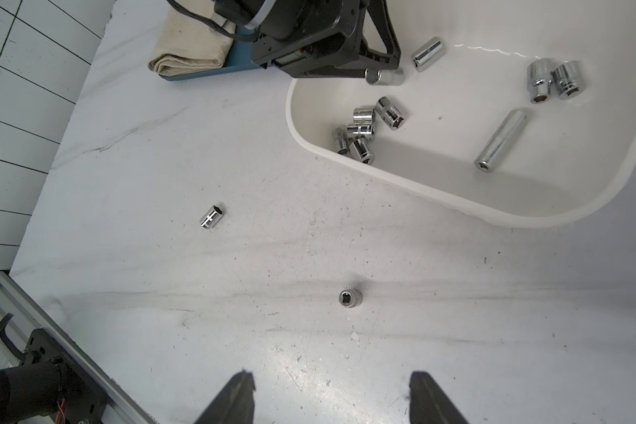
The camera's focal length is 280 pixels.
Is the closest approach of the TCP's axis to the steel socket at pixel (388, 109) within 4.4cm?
Nope
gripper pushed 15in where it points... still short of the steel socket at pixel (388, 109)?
Nope
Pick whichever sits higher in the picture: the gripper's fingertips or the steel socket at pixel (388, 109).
The steel socket at pixel (388, 109)
